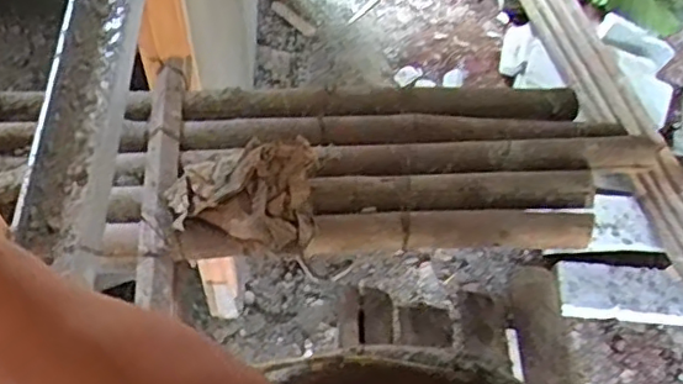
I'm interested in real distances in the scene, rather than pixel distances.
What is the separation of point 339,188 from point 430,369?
1.420 ft

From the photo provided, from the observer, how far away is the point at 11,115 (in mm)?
997

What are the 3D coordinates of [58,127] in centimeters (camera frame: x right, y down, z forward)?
(-28.1, -6.4, 71.1)

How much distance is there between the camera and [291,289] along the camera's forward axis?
2.589 meters

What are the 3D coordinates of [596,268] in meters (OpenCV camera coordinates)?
(0.931, 0.279, 2.611)

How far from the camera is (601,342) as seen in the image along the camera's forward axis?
8.412 feet

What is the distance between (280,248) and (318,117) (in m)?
0.221

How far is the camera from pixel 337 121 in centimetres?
101.1

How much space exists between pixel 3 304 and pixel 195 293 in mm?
2198

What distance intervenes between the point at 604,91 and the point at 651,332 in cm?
89.7

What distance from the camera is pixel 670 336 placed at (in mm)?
2615

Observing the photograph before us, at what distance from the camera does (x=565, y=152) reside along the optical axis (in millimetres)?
995

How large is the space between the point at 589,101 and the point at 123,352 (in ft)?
8.658

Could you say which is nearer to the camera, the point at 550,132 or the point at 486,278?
the point at 550,132

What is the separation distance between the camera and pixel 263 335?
2.504 m

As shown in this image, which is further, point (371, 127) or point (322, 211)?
point (371, 127)

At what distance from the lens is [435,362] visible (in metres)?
0.520

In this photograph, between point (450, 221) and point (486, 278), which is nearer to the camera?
point (450, 221)

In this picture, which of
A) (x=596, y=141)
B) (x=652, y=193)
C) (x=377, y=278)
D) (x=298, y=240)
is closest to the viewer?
(x=298, y=240)

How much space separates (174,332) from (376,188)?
0.603 metres

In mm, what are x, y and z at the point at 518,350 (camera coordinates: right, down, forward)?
(187, 167, 754)

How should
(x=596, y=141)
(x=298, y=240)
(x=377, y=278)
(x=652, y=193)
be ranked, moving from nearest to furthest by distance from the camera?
(x=298, y=240)
(x=596, y=141)
(x=652, y=193)
(x=377, y=278)

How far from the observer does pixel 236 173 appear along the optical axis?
0.874 meters
